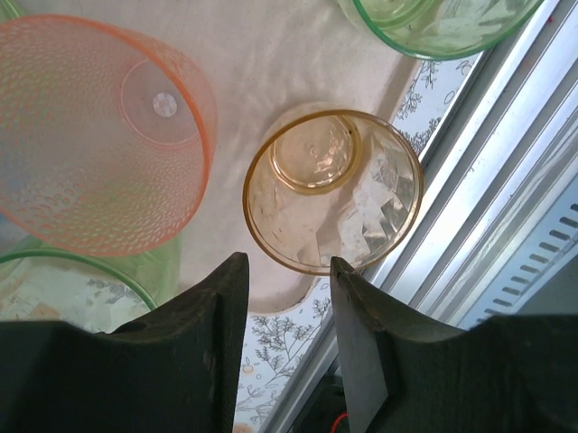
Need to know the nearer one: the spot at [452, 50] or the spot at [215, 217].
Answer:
The spot at [452, 50].
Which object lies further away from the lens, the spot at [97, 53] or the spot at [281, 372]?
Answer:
The spot at [281, 372].
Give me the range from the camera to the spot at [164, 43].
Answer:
Roughly 178 millimeters.
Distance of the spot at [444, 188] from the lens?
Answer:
Roughly 234 millimeters.
